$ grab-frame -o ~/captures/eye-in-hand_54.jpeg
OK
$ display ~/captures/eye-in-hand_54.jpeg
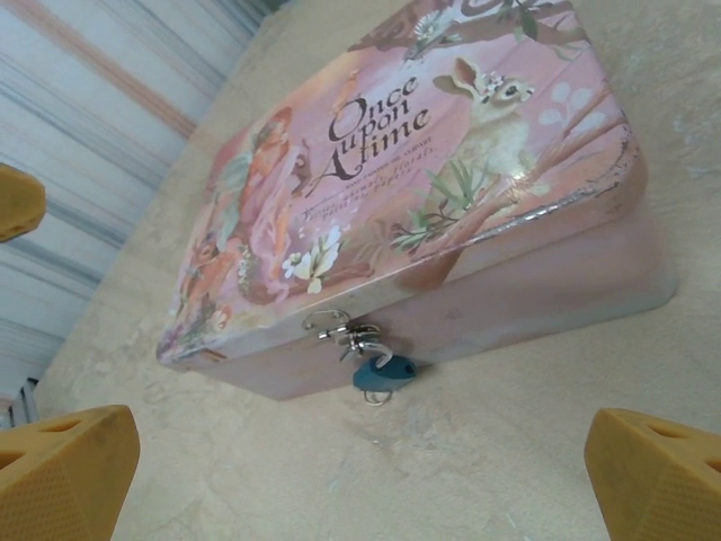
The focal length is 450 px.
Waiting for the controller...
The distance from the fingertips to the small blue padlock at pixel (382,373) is 12.2 cm.
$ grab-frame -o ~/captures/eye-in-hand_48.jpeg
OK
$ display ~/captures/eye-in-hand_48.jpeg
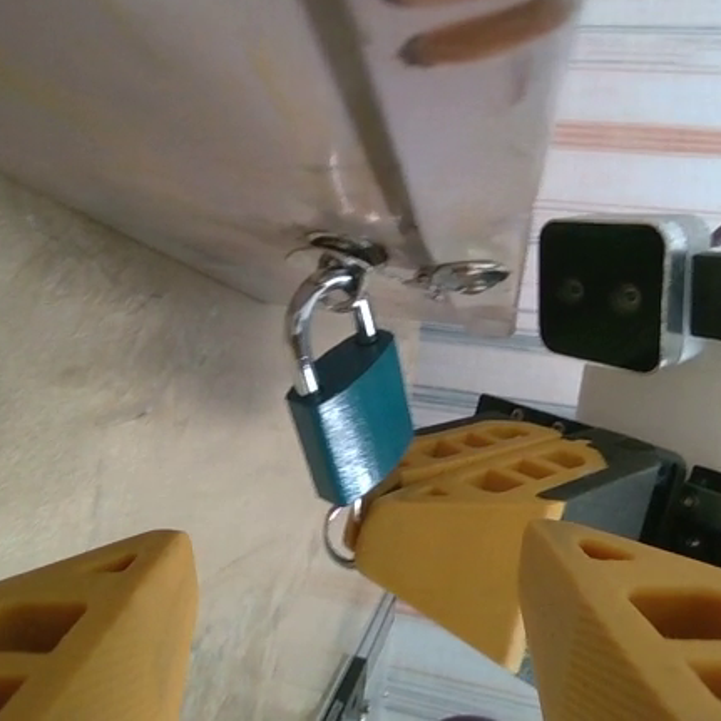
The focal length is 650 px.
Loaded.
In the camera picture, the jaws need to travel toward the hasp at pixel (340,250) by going up.
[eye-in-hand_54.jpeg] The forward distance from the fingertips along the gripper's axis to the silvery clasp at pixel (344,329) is 8.4 cm.
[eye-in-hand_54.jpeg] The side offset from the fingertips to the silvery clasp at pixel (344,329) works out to 0.7 cm left.
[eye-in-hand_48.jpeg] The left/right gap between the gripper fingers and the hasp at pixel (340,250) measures 0.2 cm left.
